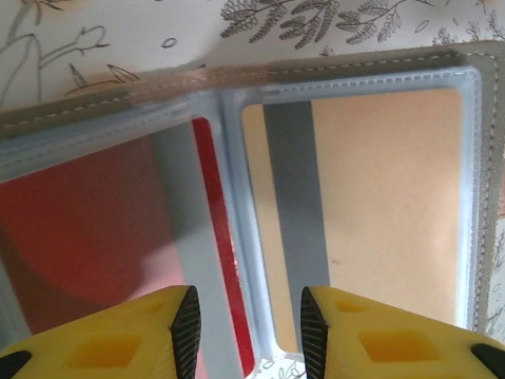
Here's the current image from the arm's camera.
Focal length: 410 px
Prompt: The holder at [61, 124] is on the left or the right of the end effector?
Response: Left

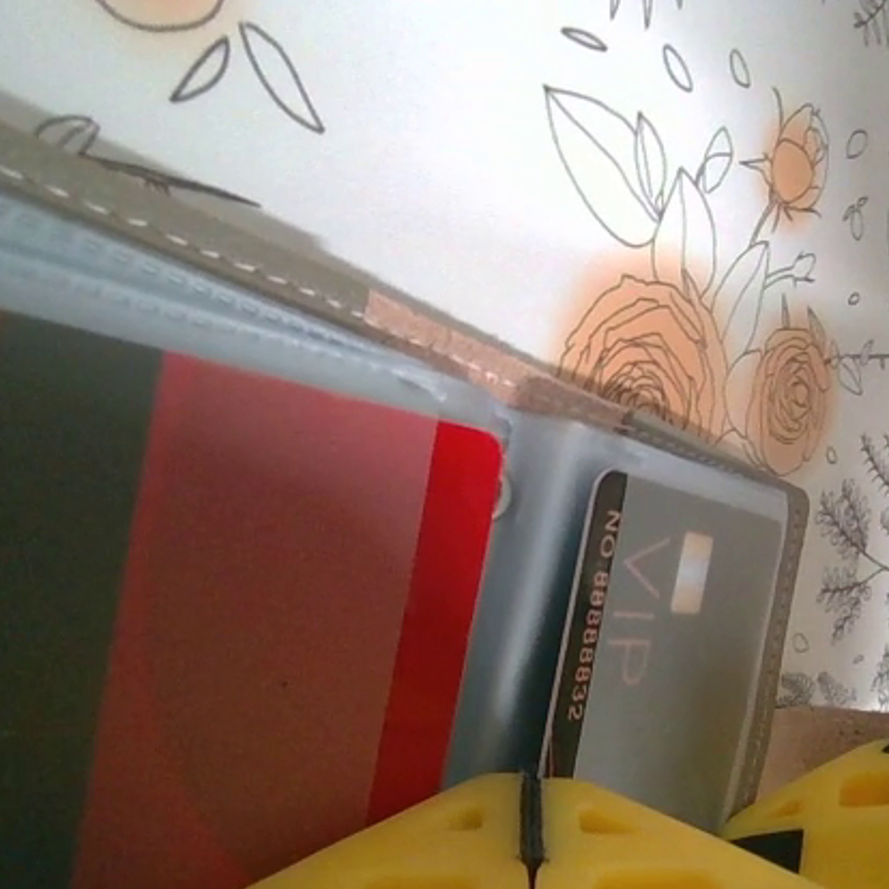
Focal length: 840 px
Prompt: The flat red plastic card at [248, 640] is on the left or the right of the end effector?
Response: Left

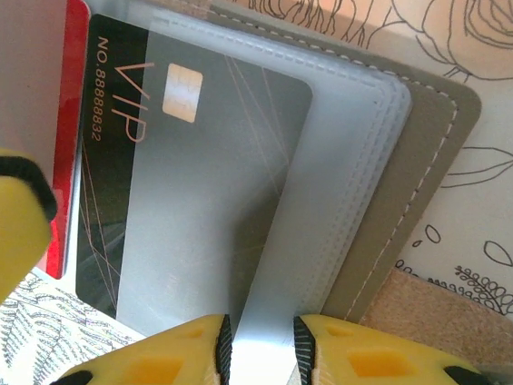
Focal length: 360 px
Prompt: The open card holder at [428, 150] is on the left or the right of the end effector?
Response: Right

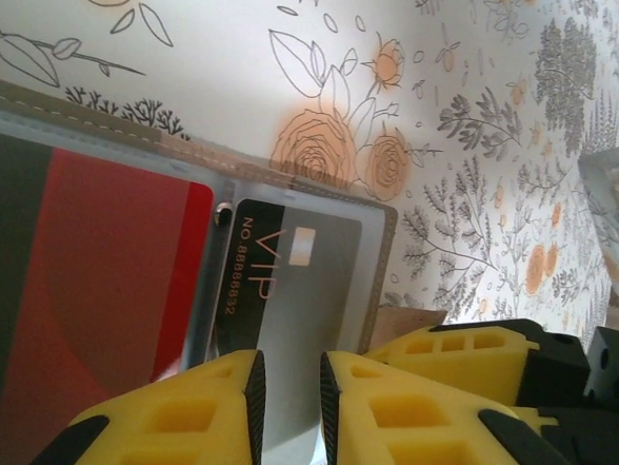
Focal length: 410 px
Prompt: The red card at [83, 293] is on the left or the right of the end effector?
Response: Left

